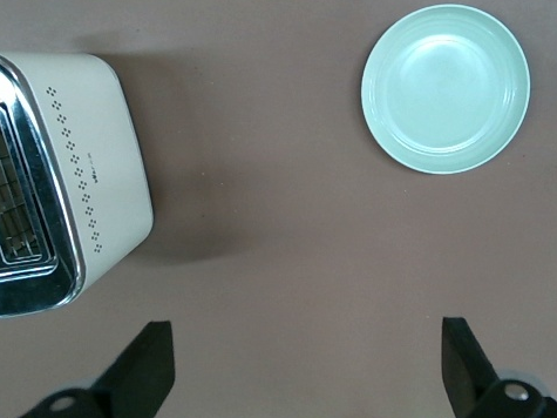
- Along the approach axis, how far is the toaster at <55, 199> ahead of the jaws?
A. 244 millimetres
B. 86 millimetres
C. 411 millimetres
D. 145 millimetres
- A
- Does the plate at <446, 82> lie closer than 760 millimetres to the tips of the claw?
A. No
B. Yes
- B
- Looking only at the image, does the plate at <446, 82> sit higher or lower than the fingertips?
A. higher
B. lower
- A
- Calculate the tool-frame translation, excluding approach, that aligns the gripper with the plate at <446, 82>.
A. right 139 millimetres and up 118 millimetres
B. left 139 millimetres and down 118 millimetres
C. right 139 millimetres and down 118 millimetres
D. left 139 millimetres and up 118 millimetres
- A
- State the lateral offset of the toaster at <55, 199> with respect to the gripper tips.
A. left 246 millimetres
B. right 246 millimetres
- A
